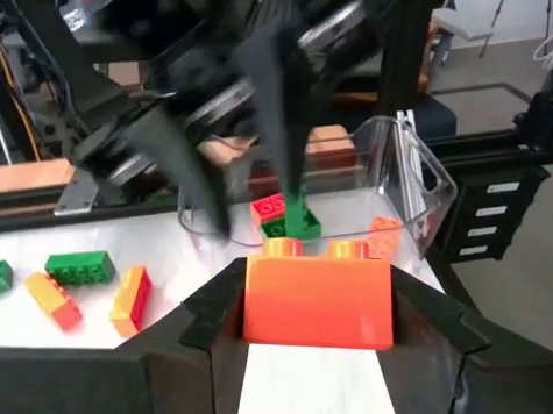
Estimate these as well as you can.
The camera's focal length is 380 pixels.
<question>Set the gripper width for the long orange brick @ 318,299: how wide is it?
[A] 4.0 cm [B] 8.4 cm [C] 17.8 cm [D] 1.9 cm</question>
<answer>D</answer>
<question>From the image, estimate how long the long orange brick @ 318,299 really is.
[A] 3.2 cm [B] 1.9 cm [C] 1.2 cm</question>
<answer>A</answer>
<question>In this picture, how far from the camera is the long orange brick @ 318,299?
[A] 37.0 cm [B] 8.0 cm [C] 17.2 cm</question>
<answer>B</answer>
